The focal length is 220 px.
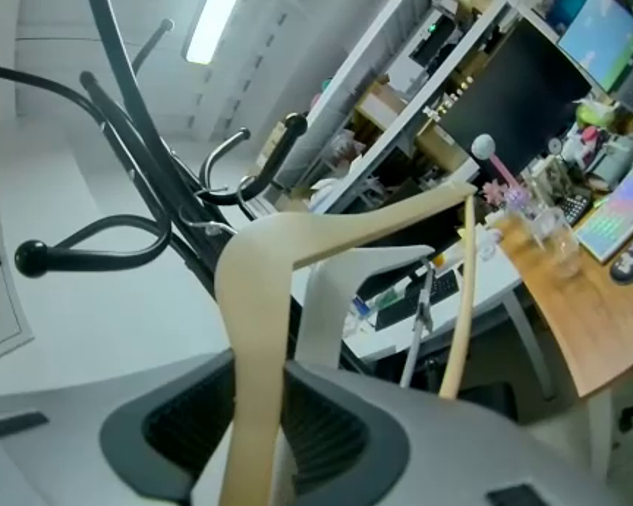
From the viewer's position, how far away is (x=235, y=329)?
10.3 cm

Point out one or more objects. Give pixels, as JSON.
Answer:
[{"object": "hanger", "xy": [258, 310]}]

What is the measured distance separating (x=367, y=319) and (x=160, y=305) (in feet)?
3.501

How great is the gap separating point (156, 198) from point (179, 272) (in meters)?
0.765

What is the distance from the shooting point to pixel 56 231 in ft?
1.461

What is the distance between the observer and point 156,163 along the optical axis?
14.0cm

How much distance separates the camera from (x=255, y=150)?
86.87 inches

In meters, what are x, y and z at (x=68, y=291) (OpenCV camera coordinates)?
(-0.761, 0.135, 0.414)

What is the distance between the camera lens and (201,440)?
66 mm

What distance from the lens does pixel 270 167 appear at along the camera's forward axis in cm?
17.7

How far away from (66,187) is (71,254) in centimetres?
105.0

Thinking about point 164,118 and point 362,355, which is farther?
point 164,118

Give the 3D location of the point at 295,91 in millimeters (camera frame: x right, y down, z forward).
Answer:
(-138, -1605, 1911)

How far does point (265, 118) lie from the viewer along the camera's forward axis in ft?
6.443

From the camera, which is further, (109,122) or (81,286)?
(81,286)

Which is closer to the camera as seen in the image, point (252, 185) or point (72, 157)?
point (252, 185)

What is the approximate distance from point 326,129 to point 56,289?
180.6cm

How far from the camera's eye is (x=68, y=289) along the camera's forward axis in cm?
41.6
